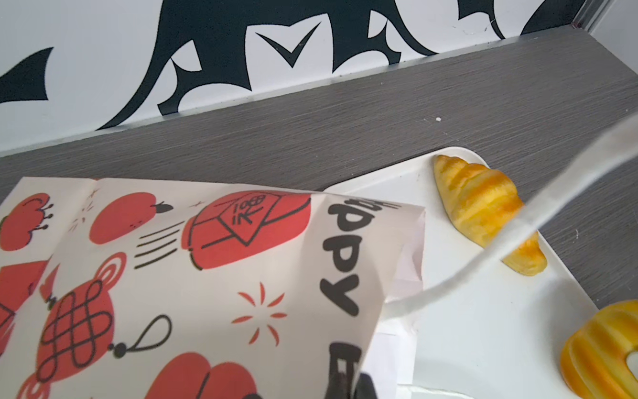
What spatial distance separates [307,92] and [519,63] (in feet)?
1.155

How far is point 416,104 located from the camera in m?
0.440

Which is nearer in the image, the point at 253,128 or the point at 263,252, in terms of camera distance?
the point at 263,252

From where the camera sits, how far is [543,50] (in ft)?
1.713

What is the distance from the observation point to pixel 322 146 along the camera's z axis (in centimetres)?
39.5

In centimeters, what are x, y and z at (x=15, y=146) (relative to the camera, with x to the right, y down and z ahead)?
(-35.0, -5.6, 40.8)

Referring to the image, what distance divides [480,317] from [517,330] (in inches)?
1.39

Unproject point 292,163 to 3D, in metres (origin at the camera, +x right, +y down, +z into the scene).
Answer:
(-0.028, -0.039, 0.381)

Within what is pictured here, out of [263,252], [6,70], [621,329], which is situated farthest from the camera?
[6,70]

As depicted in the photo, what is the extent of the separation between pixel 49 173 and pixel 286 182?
0.807ft

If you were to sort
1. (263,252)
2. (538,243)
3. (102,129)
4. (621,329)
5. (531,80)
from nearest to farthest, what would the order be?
(263,252), (621,329), (538,243), (102,129), (531,80)

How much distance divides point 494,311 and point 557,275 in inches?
3.32

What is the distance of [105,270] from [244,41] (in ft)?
1.052

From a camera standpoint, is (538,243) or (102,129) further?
(102,129)

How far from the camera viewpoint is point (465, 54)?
1.658ft

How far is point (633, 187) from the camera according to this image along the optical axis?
0.374m

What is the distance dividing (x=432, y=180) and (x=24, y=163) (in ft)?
1.456

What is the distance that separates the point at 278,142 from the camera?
1.302 ft

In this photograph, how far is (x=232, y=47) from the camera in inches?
16.20

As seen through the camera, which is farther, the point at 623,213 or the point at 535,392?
the point at 623,213

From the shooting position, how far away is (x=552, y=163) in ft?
1.285

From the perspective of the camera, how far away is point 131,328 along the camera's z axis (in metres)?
0.148

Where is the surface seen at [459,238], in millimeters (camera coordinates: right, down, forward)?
(152, 40, 330)
